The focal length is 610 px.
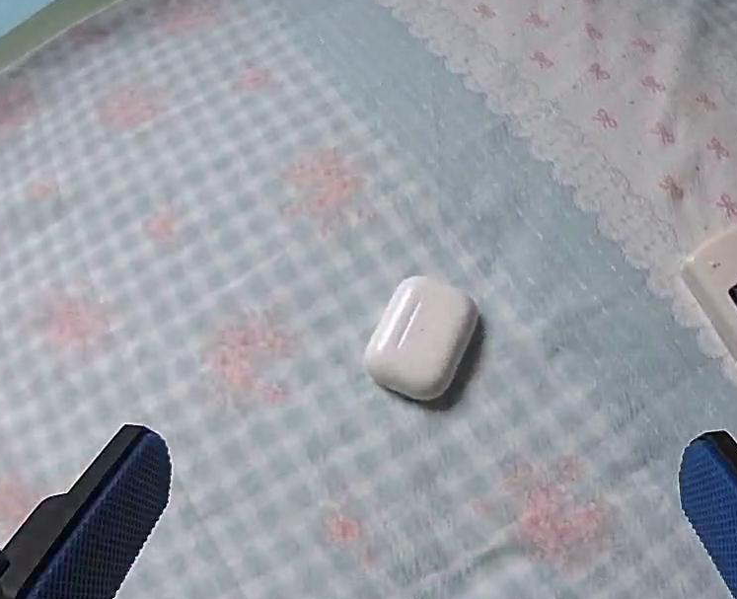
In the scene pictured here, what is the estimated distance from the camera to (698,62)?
35.2 centimetres

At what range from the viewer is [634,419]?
0.274 meters

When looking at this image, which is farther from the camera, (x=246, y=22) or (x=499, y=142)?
(x=246, y=22)

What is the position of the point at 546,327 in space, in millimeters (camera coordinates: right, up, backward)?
(89, -14, -299)

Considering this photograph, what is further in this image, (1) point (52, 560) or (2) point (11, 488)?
(2) point (11, 488)

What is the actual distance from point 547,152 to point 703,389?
0.534 ft

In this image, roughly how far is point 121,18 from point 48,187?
0.502ft

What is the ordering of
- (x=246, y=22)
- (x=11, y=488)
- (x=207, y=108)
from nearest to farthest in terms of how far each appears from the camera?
(x=11, y=488)
(x=207, y=108)
(x=246, y=22)

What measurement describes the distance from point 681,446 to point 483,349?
0.112 meters

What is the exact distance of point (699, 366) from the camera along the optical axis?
28.1 centimetres

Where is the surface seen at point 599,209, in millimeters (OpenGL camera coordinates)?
(129, 50, -321)

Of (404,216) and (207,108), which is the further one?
(207,108)

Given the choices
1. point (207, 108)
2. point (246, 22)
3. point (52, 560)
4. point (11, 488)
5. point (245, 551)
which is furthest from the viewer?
point (246, 22)

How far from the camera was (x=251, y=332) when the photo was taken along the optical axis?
0.314 m

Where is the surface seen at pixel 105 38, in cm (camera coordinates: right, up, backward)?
(-21.2, 19.9, -41.5)

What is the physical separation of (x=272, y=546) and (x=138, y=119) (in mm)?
284

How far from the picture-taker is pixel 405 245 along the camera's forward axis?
325 mm

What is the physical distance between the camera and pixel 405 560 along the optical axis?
0.261m

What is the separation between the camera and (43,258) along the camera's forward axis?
34.8cm

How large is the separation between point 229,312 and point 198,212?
2.68 inches

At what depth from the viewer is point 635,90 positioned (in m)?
0.348

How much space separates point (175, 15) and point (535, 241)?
323 millimetres

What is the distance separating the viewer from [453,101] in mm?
360
